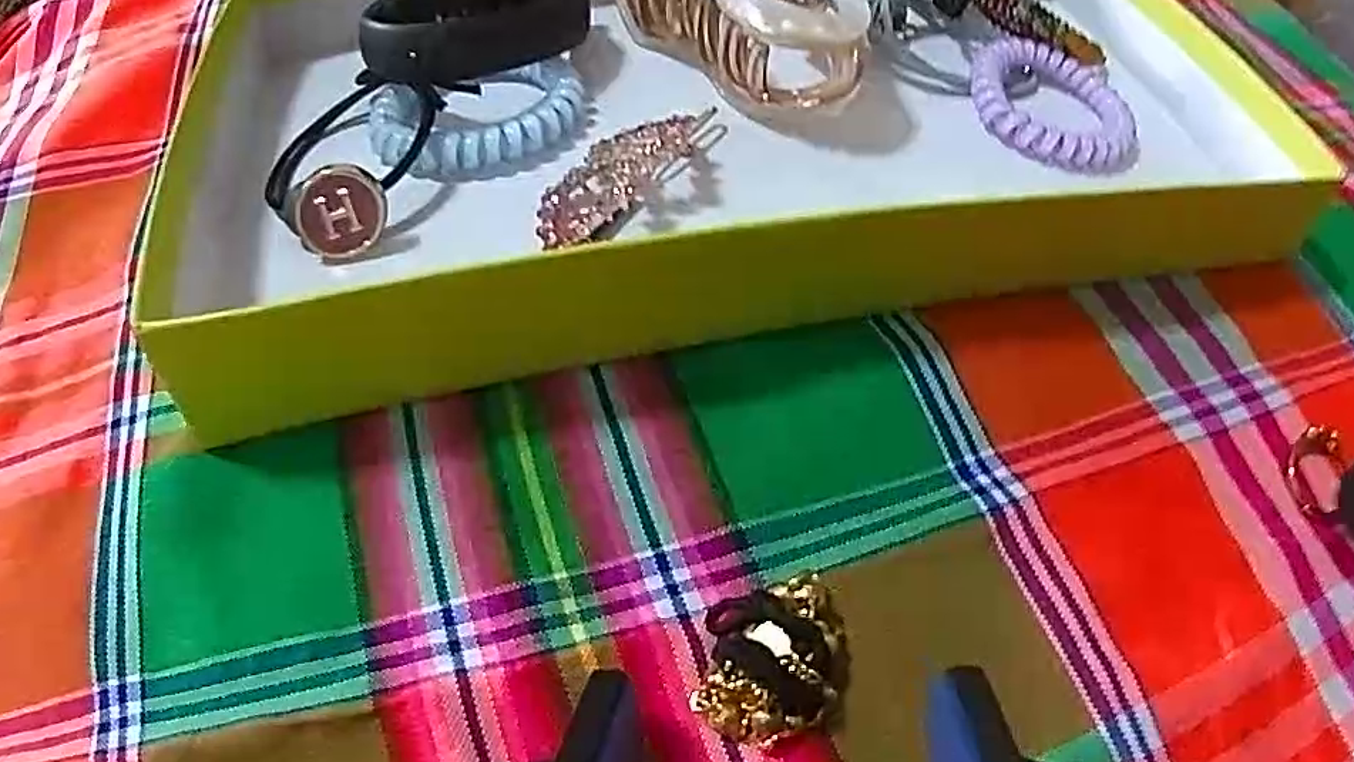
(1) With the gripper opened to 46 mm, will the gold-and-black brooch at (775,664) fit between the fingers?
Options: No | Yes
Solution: Yes
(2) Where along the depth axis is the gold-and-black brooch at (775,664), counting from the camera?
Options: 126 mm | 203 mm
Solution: 126 mm
